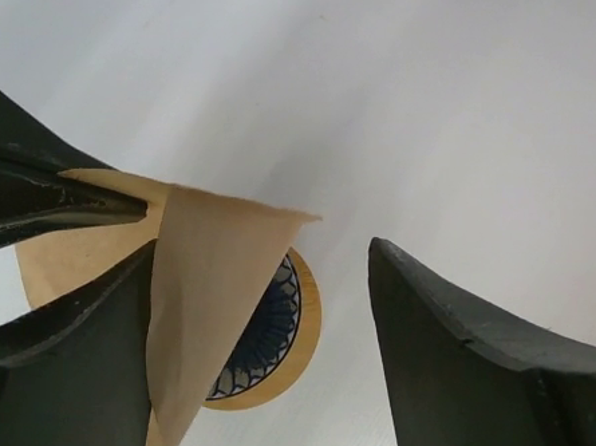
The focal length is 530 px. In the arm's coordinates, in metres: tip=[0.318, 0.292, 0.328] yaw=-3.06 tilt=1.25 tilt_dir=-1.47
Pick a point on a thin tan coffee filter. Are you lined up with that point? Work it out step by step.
Thin tan coffee filter: at (200, 298)
Going straight down, the gripper lands at: (290, 312)
Offset right in the picture ≈ -0.021 m
Offset up in the picture ≈ -0.012 m (measured parallel to the ground, though from here the point appears above the landing spot)
Picture right, in the arm's axes = (cos(yaw), sin(yaw)) = (cos(-3.06), sin(-3.06)) = (-0.997, -0.082)
Picture up, in the arm's axes = (-sin(yaw), cos(yaw)) = (0.082, -0.997)
Move = offset right × picture right + offset up × picture up = -0.021 × (-0.997, -0.082) + (-0.012) × (0.082, -0.997) = (0.020, 0.014) m
New position = tip + move = (0.318, 0.292) + (0.020, 0.014) = (0.338, 0.306) m
Length of the move = √(0.020² + 0.014²) = 0.024 m
Lined up (within 0.02 m)? 0.024 ≥ 0.02, so no
